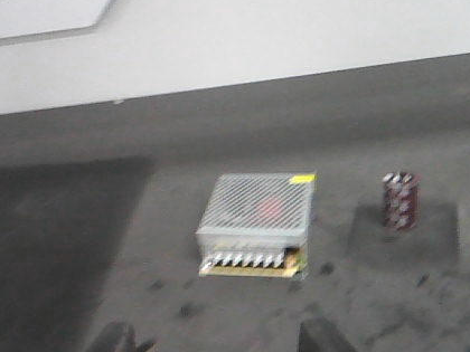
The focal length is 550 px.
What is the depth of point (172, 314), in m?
0.469
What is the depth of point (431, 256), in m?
0.494
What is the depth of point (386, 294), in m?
0.459
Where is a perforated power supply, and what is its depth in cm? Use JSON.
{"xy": [251, 234], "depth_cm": 49.0}
